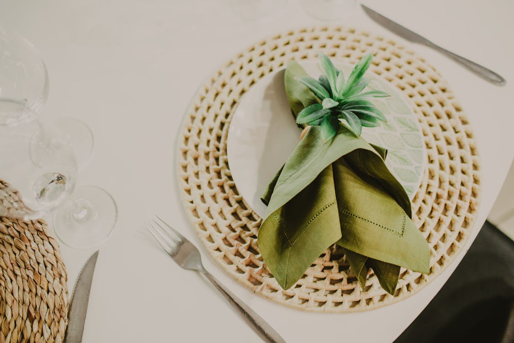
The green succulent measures 9.8cm across.
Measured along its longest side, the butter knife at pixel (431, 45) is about 22.8cm.
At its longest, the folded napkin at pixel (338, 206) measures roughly 25.8cm.
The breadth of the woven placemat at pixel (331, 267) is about 37.0cm.
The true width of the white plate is 23.7cm.
